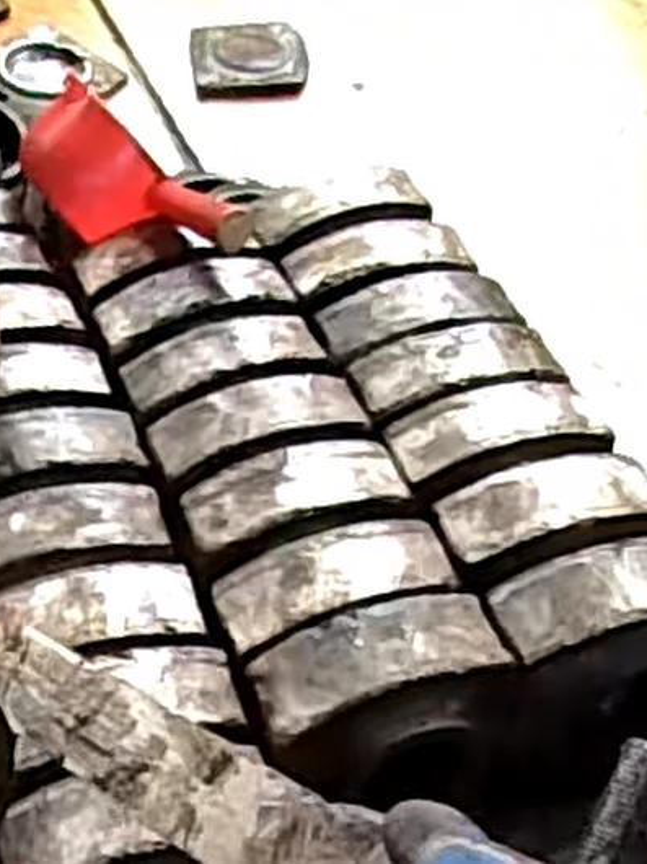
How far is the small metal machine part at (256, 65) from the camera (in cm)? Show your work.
Edges: (190, 62), (308, 56)
Physical span ≈ 14.6 cm
Span in pixels = √((308 − 190)² + (62 − 56)²) = 118 px
Focal length ≈ 1270 px
Distance = focal length × physical span ÷ span in pixels = 1270 × 14.6 ÷ 118 = 157.1 cm
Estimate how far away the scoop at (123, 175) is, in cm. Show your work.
Edges: (47, 106), (234, 251)
Physical span ≈ 19.9 cm
Span in pixels = √((234 − 47)² + (251 − 106)²) = 237 px
Distance = focal length × physical span ÷ span in pixels = 1270 × 19.9 ÷ 237 = 106.6 cm
